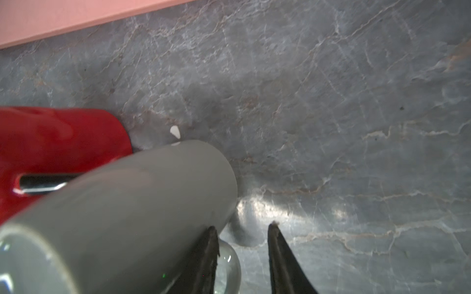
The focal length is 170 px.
Query: Which vertical edge of the frame is the closest one to the red mug at [51, 141], left or right?
Result: Left
Query: Turn the image upside down: which of the light grey mug at [108, 236] or the red mug at [51, 141] would now appear higher?
Result: The light grey mug
